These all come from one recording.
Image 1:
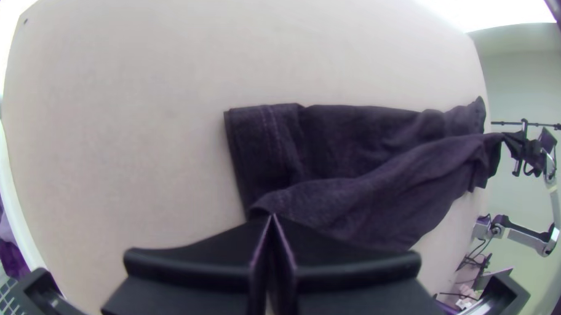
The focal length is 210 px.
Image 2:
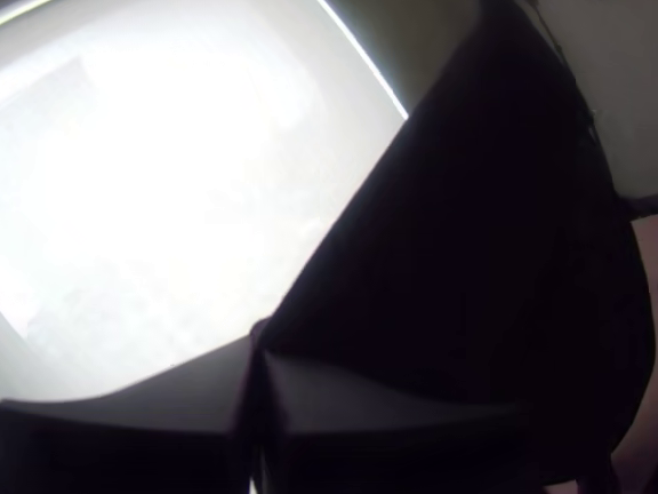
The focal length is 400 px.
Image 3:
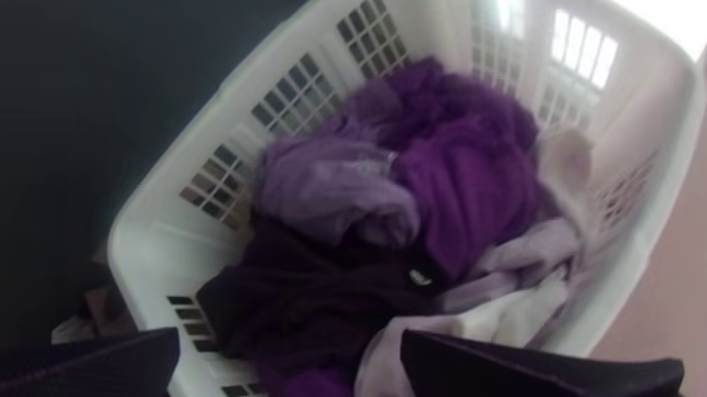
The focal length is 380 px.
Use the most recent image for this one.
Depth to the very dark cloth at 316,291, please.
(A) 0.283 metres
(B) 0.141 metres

A

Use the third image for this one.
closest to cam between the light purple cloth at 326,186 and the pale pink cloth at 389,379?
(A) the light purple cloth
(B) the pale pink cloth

B

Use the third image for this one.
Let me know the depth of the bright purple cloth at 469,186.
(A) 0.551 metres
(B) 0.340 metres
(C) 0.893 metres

B

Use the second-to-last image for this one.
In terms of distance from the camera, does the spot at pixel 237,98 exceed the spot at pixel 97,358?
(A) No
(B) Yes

B

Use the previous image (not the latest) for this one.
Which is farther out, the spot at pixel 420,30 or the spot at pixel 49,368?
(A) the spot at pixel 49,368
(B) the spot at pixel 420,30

B

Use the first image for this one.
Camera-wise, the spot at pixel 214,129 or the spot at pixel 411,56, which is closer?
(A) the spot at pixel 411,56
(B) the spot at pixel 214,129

B

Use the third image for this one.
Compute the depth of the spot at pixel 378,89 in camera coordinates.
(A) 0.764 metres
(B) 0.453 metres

B

